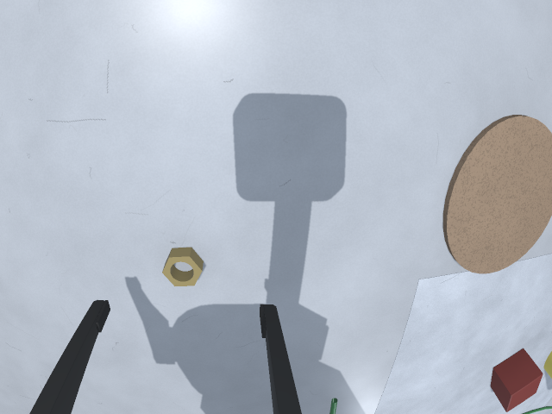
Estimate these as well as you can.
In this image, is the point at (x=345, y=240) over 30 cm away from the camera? no
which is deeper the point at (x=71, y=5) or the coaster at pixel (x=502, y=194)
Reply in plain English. It would be the coaster at pixel (x=502, y=194).
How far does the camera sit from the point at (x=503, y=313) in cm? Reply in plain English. 20.1 cm, roughly.
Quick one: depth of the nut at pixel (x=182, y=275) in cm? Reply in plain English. It's about 15.2 cm away.
